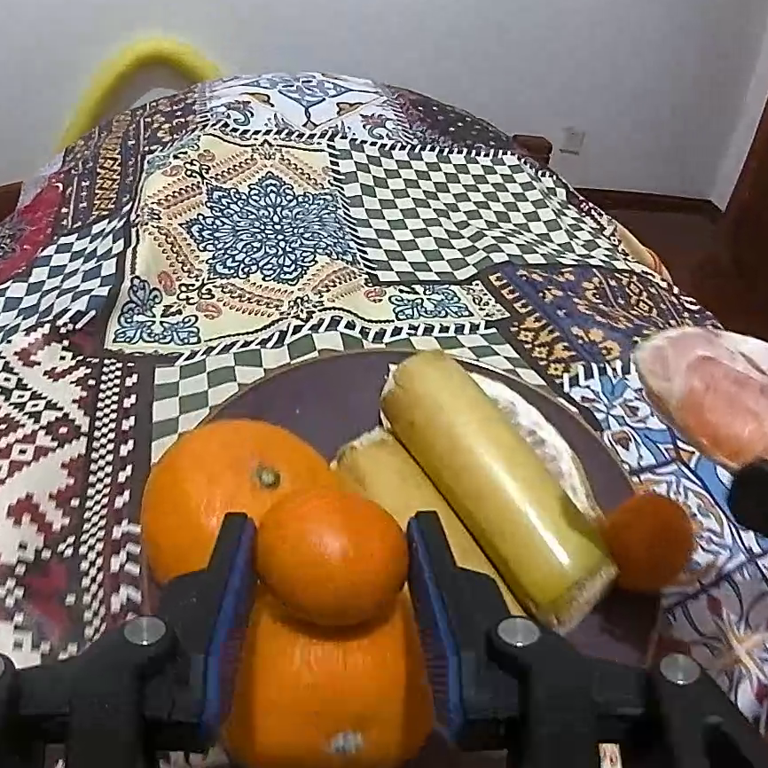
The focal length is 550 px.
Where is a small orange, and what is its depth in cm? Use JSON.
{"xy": [331, 553], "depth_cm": 10.5}
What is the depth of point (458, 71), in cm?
127.9
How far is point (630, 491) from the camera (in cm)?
20.1
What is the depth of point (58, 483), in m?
0.202
